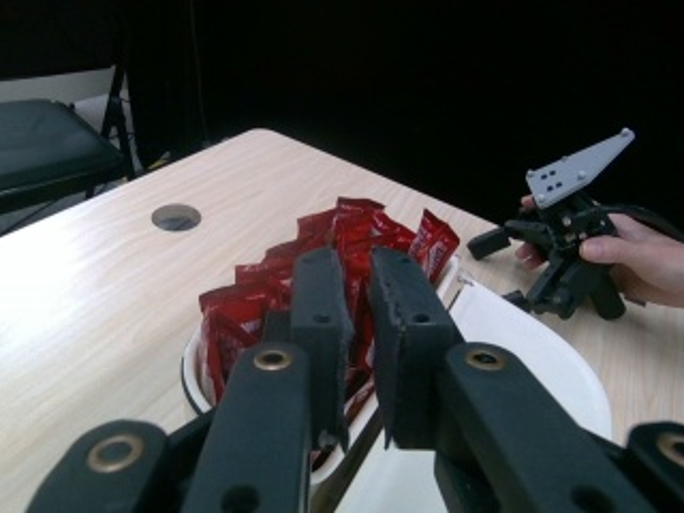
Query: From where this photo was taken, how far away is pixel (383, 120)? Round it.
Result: 123 cm
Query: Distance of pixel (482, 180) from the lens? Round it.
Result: 116 cm
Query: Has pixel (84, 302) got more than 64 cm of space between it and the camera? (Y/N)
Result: N
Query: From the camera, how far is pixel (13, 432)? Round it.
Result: 27 cm
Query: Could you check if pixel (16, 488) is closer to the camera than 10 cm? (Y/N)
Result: N
